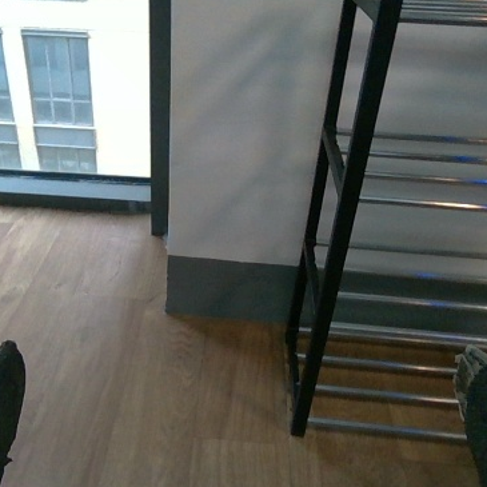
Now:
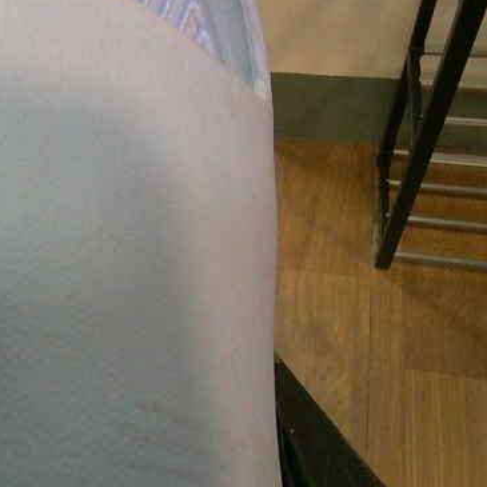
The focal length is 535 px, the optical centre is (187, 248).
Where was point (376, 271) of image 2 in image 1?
[293, 438]
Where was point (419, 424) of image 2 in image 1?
out of view
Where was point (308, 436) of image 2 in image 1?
on the gripper
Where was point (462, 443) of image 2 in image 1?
out of view
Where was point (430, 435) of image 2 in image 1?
out of view
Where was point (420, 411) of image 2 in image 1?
out of view
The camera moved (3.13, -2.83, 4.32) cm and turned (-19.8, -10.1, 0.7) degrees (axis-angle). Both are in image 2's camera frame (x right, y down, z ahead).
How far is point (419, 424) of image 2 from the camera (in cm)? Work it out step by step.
Match in image 1: out of view, so can't triangulate
Estimated depth: about 58.9 cm
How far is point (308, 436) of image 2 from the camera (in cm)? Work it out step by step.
Match in image 1: it moves with the camera, so can't triangulate
Estimated depth: about 7.2 cm
